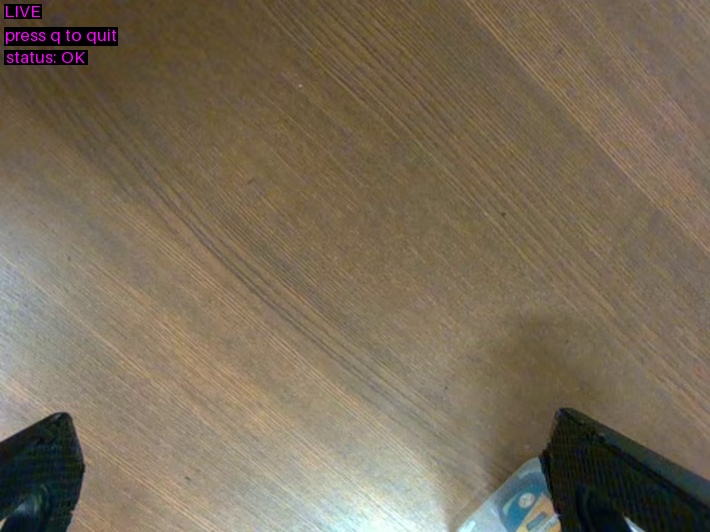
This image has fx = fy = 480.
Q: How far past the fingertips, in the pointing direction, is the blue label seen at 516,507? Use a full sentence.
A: In the gripper's forward direction, the gap from the tips to the blue label seen at 516,507 measures 0.189 meters.
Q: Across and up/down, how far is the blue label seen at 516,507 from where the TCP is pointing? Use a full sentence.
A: Pointing the fingers straight at the blue label seen at 516,507 calls for a shift of 0.161 meters right and 0.271 meters down.
